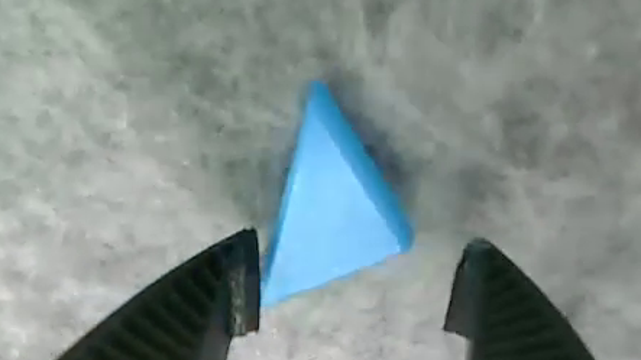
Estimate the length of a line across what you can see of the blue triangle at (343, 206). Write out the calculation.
True span: about 2.4 cm
Edges: (283, 191), (409, 224)
Span in the image = sqrt((409 - 283)^2 + (224 - 191)^2) = 130 px
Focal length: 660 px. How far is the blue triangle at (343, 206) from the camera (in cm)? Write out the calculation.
Distance = focal length * true span / span in the image = 660 * 2.4 / 130 = 12.2 cm
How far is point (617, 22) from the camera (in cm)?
10.3
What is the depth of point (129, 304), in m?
0.103
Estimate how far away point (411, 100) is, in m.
0.111
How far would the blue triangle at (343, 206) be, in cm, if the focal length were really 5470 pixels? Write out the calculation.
Distance = focal length * true span / span in the image = 5470 * 2.4 / 130 = 101.0 cm
